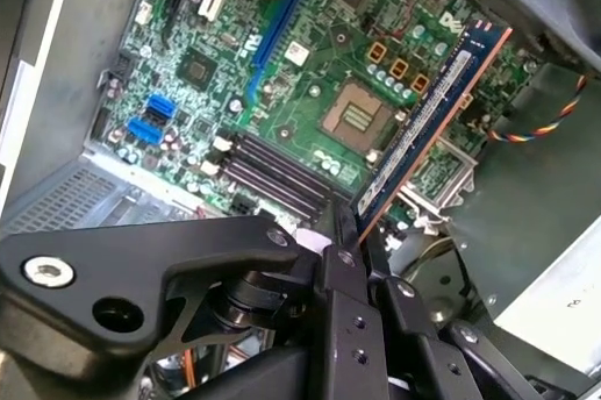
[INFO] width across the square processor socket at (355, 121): 4.1 centimetres
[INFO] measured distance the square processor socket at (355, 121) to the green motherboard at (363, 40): 5.4 centimetres
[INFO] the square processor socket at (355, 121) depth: 32.8 centimetres
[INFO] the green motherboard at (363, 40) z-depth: 30.2 centimetres
